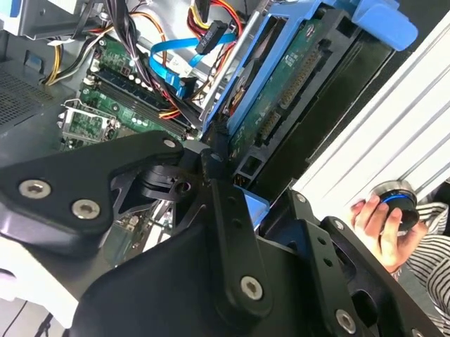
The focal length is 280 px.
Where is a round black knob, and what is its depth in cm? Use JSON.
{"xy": [396, 193], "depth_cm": 42.3}
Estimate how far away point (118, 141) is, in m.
0.094
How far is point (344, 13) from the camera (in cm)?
9.0
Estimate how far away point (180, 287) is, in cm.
6.3
